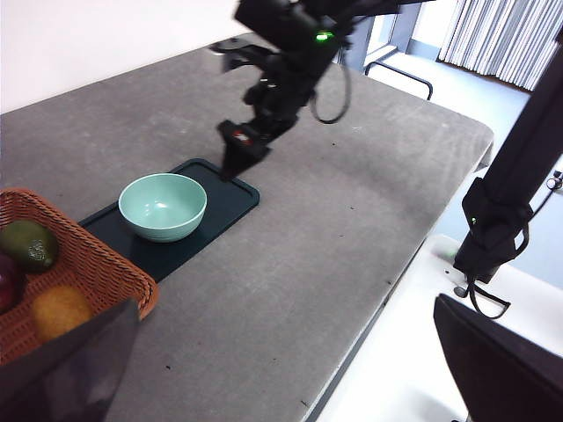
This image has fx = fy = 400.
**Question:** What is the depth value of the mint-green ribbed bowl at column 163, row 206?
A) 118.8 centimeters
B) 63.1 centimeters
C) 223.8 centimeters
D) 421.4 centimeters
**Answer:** B)

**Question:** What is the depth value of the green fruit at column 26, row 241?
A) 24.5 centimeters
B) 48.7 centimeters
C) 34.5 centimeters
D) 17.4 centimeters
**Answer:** B)

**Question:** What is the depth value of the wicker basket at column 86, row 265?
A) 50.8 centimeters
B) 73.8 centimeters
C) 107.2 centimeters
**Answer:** A)

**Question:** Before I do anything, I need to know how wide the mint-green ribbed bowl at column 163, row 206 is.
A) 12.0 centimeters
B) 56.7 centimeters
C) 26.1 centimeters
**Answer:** A)

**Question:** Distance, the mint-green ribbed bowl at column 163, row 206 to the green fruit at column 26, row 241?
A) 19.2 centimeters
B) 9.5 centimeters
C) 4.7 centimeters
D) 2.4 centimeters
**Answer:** A)

